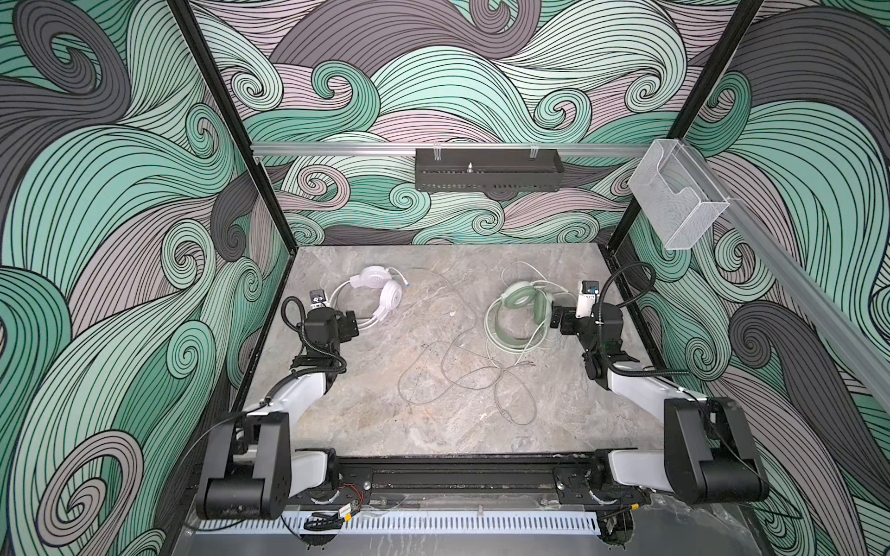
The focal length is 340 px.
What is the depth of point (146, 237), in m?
0.653
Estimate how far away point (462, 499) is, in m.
0.736
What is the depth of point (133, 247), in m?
0.625
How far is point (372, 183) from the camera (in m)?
1.112
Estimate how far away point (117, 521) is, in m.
0.586
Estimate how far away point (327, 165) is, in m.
1.048
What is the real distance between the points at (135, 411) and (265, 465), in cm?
40.9
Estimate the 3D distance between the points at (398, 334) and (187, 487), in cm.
59.0
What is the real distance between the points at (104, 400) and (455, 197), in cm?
96.1
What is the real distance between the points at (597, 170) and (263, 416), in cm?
108.8
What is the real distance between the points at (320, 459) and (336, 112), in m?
0.842
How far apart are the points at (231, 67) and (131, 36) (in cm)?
22.6
